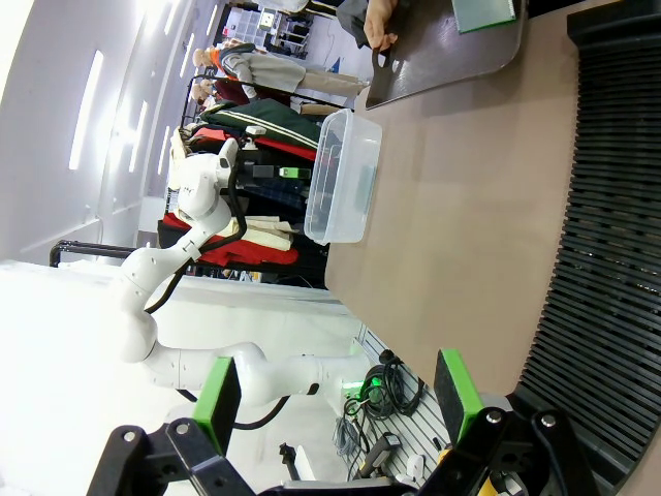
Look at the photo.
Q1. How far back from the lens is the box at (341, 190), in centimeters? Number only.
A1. 82.0

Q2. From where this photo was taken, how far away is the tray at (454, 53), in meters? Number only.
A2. 0.494

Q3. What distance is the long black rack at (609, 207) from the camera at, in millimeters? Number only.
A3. 298

